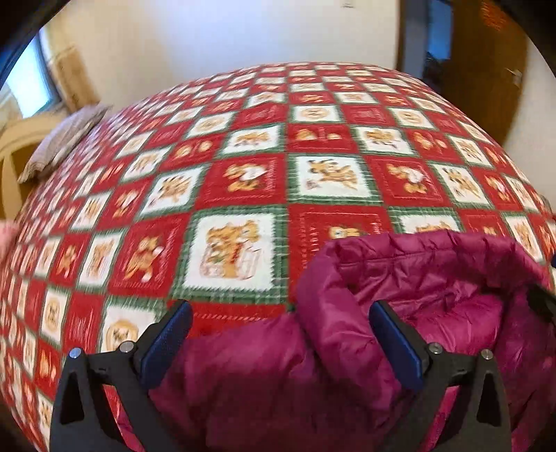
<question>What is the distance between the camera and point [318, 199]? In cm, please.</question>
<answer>20.4 cm</answer>
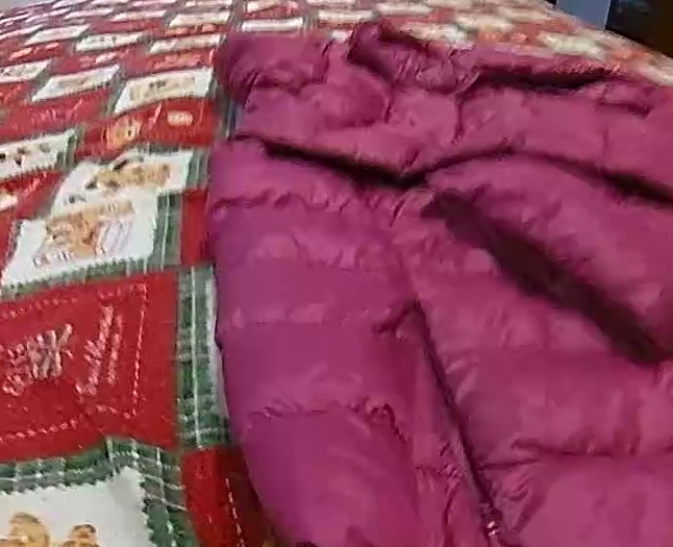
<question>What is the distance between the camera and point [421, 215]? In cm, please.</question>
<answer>27.1 cm</answer>
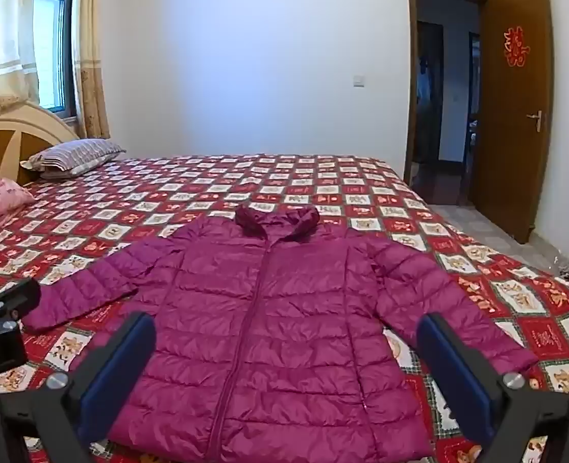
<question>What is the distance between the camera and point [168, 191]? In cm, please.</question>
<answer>108.7 cm</answer>
